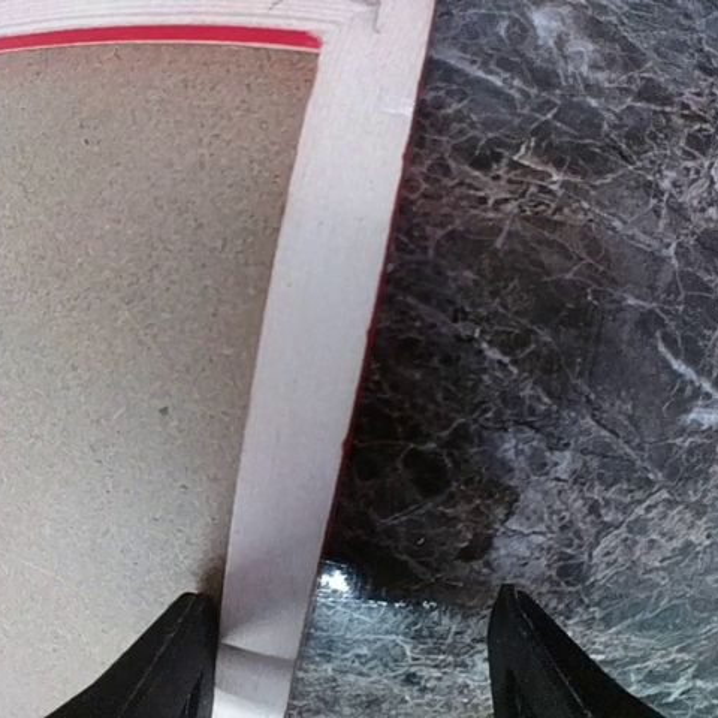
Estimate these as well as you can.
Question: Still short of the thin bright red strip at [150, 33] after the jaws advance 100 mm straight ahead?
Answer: no

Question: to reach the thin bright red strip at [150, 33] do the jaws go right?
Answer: no

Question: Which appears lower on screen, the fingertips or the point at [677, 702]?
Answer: the point at [677, 702]

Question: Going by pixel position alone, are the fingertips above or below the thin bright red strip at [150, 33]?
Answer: below

